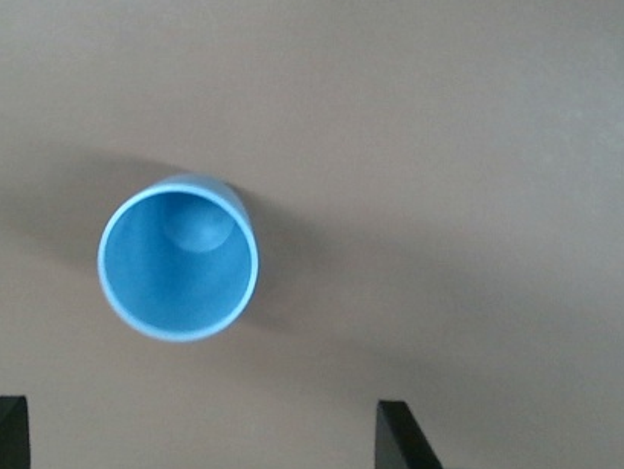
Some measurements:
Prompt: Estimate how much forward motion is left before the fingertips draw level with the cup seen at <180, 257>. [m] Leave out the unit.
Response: 0.227

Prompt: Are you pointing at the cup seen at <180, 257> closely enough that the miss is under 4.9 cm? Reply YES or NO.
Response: YES.

